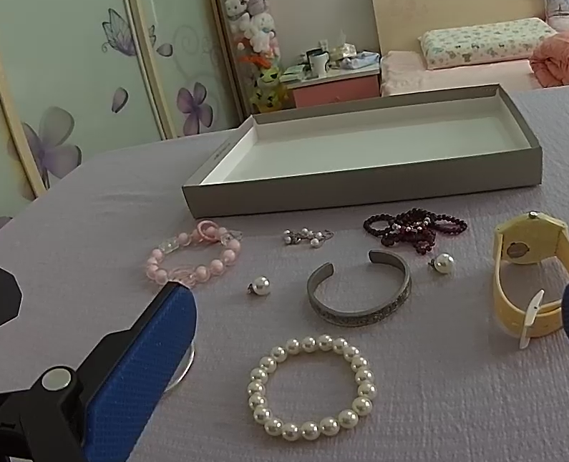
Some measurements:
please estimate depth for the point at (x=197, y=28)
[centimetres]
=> roughly 208.4 cm
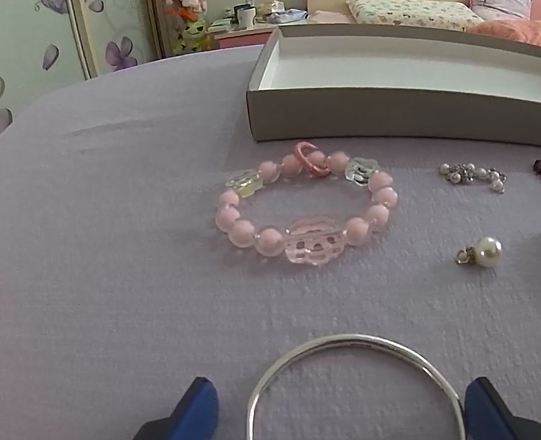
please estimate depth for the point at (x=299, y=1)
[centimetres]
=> roughly 196.3 cm
